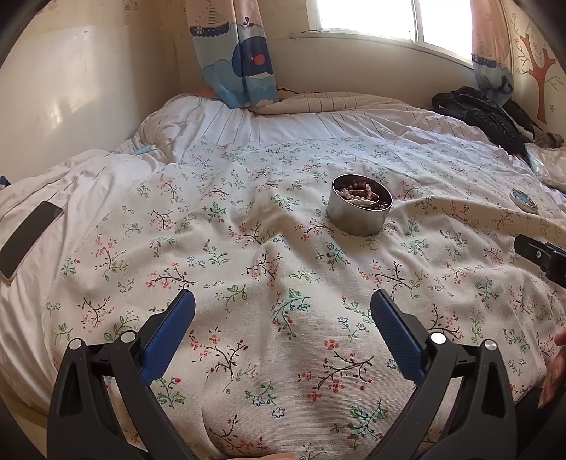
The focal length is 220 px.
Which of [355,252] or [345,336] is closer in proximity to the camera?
[345,336]

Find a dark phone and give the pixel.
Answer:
[27,239]

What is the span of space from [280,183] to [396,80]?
109.4 centimetres

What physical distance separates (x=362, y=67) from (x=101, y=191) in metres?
1.239

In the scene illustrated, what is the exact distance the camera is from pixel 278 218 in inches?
12.55

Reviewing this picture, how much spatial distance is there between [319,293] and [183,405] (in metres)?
0.171

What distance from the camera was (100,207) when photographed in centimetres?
25.8

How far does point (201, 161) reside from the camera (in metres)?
0.558

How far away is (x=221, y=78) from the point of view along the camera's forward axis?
767 millimetres

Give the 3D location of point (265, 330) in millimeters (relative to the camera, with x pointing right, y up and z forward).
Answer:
(-14, -92, 186)

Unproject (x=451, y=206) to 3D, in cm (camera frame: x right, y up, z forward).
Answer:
(29.6, 4.2, 29.2)

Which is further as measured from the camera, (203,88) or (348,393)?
(203,88)

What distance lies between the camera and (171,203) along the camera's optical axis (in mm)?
363

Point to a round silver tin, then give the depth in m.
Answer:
(360,213), 0.286 m

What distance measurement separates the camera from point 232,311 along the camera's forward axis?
21.0 cm

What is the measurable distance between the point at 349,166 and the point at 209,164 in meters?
0.369

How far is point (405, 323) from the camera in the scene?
0.241 feet

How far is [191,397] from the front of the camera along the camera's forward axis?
12.7 centimetres

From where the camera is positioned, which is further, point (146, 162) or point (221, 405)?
point (146, 162)
